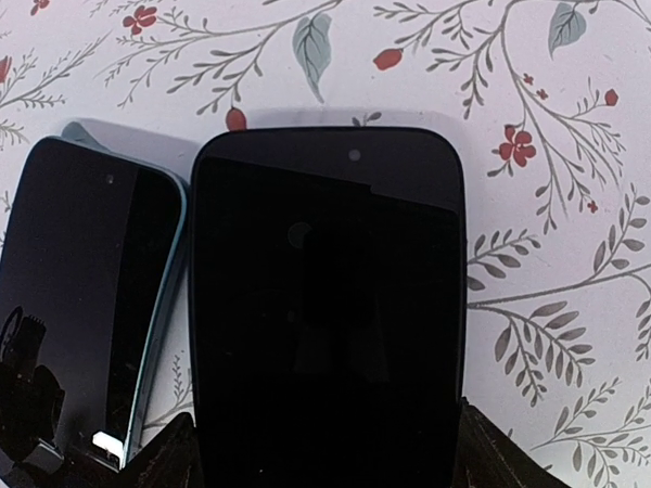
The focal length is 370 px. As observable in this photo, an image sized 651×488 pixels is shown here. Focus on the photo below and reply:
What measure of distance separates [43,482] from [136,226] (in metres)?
0.11

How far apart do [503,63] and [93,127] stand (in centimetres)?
13.9

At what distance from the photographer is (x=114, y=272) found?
0.09 meters

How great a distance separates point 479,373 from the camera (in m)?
0.10

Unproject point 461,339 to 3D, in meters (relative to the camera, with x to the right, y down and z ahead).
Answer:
(0.035, 0.024, 0.088)

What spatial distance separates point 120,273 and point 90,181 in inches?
1.19

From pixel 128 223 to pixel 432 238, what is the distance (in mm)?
81

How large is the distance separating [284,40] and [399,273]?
8.0 centimetres

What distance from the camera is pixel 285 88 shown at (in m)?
0.10

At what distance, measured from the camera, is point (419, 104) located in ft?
0.33

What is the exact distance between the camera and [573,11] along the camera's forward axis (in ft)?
0.33

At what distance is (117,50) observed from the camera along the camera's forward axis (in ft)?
0.35

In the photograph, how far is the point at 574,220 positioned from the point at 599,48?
0.239 ft

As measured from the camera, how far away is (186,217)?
0.09m

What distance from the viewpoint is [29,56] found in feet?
0.36

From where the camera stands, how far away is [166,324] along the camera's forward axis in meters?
0.10

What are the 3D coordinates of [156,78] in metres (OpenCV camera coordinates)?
(-0.056, -0.055, 0.106)

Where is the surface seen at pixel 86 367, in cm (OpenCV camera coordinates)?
(-7.2, 3.7, 9.1)
